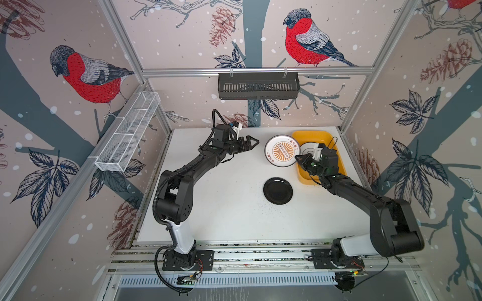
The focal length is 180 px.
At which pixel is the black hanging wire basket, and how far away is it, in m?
(234, 86), 1.078 m
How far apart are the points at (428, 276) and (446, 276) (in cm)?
11.6
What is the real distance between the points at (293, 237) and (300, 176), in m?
0.284
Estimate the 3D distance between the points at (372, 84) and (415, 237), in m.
0.819
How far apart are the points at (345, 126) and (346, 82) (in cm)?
32.5
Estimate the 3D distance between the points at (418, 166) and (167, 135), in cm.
133.9
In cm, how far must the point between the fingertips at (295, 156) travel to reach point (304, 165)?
10.5
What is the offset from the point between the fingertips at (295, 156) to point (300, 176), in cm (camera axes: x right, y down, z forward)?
3.2, 10.1, 1.5
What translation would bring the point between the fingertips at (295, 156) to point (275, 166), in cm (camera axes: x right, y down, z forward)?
-10.2, 4.6, -0.8
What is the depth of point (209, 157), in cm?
63.6
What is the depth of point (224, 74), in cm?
92.1
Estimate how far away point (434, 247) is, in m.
0.657
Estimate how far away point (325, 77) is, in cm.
99.1
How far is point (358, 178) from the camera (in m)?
0.995
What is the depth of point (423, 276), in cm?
71.1
